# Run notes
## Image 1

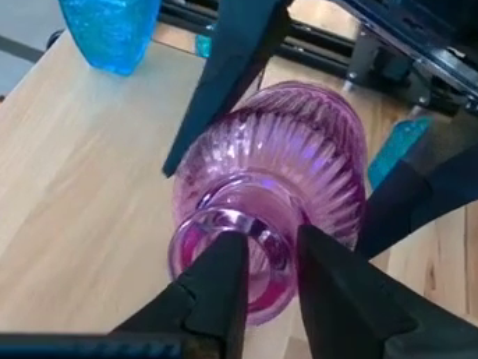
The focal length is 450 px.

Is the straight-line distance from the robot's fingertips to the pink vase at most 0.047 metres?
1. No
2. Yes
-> 2.
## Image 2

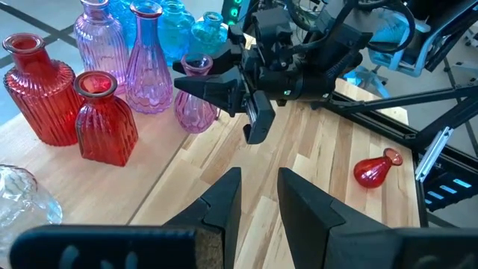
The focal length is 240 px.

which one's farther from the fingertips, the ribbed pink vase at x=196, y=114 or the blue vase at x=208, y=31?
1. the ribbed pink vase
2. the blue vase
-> 2.
